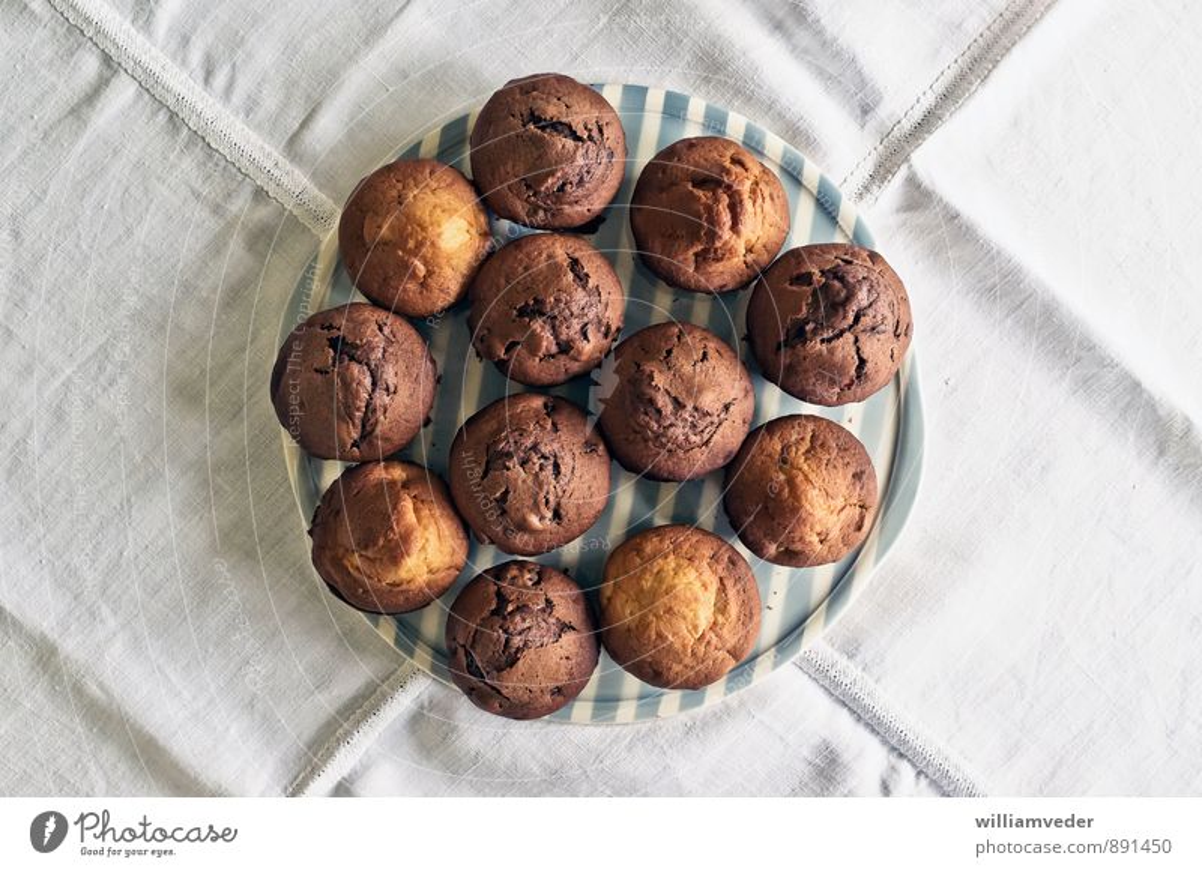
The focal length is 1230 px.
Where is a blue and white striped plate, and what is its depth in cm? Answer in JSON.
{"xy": [636, 494], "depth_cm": 55.6}
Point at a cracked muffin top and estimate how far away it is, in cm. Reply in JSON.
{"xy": [830, 323], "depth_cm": 51.5}
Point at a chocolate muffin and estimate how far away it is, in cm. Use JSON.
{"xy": [353, 383], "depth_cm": 51.2}
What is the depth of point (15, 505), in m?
0.584
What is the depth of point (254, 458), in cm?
58.0
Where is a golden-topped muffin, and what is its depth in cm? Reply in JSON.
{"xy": [678, 607], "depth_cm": 51.7}
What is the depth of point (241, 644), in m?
0.580
